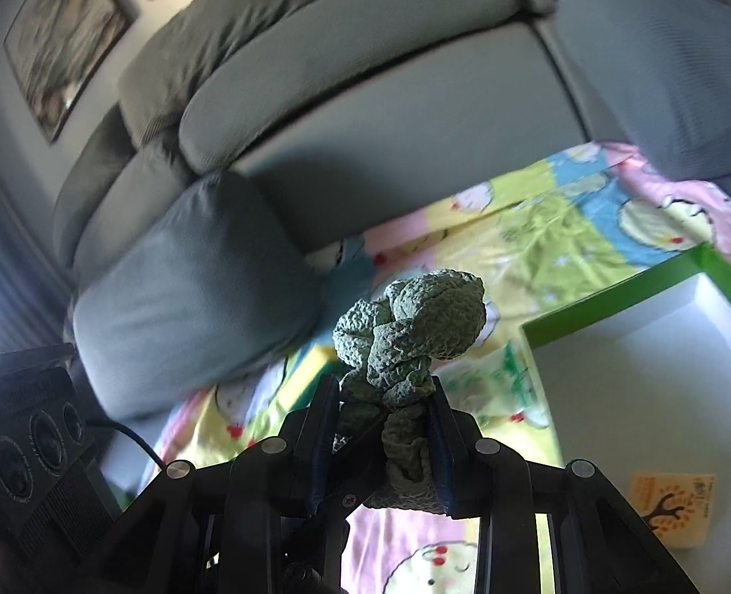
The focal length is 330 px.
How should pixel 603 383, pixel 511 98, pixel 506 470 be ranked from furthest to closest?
1. pixel 511 98
2. pixel 603 383
3. pixel 506 470

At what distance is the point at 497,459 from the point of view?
0.221 feet

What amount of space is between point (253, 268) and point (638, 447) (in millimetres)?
501

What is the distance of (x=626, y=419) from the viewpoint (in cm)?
17.2

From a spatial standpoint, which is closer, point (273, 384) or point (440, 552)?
point (440, 552)

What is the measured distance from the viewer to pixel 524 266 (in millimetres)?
358

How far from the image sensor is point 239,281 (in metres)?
0.455

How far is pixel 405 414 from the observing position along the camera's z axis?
0.320 feet

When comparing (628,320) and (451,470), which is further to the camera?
(628,320)

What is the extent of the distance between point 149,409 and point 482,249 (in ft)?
2.290

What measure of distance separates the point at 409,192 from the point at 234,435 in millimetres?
490

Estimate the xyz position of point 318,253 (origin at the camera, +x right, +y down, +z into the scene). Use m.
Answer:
(-0.090, -0.083, 0.614)

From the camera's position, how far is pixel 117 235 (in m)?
0.624

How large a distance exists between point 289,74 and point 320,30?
95mm

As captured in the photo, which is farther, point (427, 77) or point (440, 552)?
point (427, 77)

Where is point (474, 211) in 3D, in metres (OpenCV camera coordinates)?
(0.177, -0.141, 0.499)

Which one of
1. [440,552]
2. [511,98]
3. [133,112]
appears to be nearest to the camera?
[440,552]

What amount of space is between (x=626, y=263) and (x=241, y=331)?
0.513 metres

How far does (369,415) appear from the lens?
10.1 cm

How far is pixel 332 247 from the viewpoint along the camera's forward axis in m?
0.604

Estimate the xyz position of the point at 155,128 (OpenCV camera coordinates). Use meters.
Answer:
(-0.466, -0.372, 0.535)

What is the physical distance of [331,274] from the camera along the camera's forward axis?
599 millimetres

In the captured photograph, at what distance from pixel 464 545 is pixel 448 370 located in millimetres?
144
